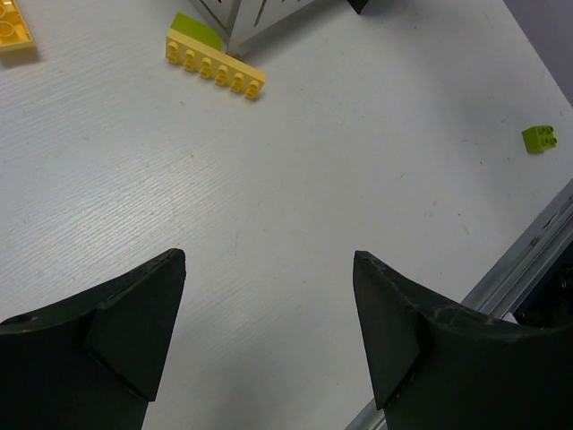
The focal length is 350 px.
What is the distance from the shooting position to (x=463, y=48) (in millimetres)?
478

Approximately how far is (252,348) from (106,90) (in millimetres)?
266

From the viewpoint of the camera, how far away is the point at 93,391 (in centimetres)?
8.0

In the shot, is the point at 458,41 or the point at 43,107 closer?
the point at 43,107

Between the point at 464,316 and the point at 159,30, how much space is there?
369 mm

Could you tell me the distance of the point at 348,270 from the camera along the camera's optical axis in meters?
0.360

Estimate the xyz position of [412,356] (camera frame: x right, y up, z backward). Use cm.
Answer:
(3.0, -3.2, -8.0)

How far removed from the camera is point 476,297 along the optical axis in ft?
1.340

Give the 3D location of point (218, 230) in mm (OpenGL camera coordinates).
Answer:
(-56, -11, -324)

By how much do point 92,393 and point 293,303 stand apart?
0.865 feet

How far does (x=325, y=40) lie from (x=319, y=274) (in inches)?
10.49

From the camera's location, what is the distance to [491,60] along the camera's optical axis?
1.617 feet

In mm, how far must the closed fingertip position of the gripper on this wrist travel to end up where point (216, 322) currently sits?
182

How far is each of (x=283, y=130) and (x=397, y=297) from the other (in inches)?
11.67

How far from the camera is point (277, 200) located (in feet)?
1.143

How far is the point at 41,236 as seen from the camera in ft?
0.907

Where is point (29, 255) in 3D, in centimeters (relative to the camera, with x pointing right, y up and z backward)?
(-19.5, -2.9, -27.2)

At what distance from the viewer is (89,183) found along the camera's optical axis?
0.295 metres

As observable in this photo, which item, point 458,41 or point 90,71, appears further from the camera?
point 458,41

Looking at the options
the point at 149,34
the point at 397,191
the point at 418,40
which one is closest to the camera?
the point at 149,34

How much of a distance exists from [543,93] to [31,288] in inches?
26.67

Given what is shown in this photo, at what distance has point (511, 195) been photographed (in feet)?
1.499

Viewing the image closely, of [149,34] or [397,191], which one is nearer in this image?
[149,34]

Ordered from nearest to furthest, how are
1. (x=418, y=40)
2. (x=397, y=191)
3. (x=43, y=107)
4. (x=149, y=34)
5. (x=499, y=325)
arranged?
(x=499, y=325) < (x=43, y=107) < (x=149, y=34) < (x=397, y=191) < (x=418, y=40)

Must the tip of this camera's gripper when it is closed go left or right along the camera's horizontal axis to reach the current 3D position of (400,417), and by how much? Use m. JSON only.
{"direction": "right", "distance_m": 0.037}

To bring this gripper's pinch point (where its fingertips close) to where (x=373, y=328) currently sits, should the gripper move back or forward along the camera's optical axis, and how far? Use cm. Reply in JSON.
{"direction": "back", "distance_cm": 3.5}

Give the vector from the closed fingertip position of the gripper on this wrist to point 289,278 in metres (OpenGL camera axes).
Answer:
(0.015, -0.041, -0.188)
